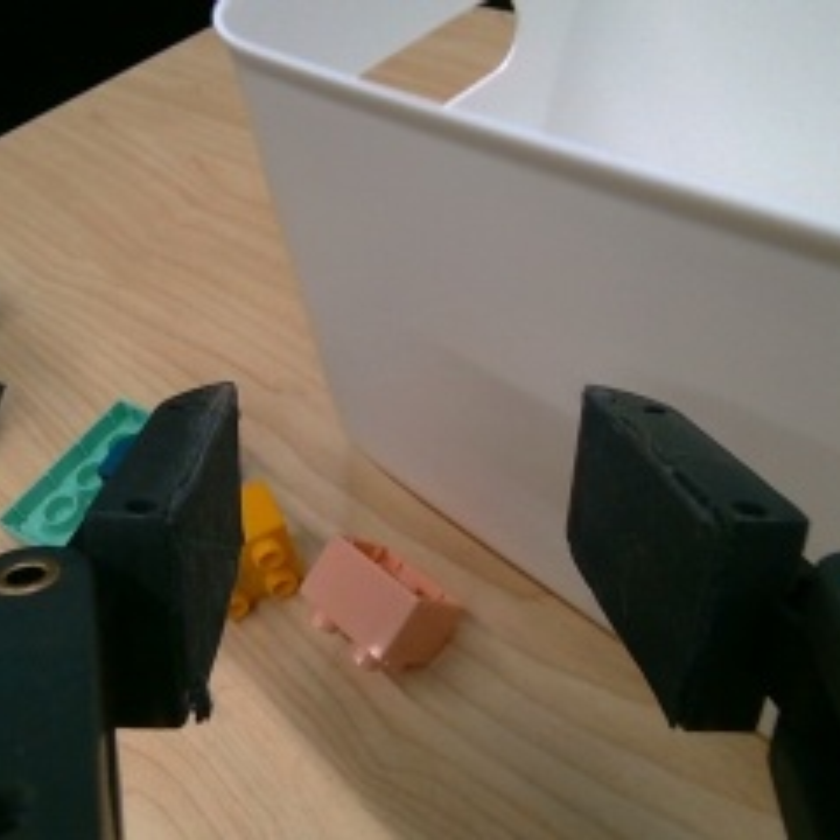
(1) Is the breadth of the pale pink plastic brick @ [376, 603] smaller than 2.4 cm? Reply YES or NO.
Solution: NO
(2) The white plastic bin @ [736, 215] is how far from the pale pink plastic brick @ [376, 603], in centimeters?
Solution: 13.1 cm
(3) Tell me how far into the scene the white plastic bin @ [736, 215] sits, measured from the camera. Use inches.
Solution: 3.7 in
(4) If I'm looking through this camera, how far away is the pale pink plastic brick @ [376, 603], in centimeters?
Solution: 19.5 cm
